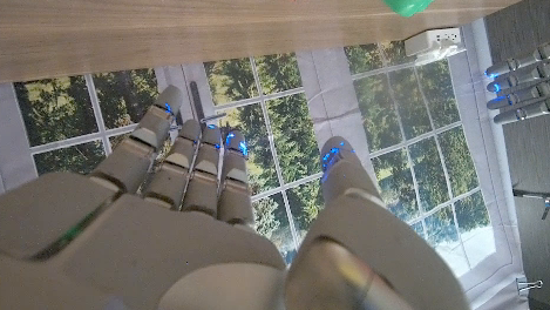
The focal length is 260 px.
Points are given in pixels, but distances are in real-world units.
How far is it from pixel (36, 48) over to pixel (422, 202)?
Around 90 cm, point to point.
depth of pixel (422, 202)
It's 79 cm away.
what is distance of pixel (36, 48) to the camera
Its depth is about 31 cm.
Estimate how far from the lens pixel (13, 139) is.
Close to 41 cm.
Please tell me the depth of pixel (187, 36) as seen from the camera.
Close to 40 cm.
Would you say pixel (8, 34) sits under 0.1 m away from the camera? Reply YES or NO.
NO
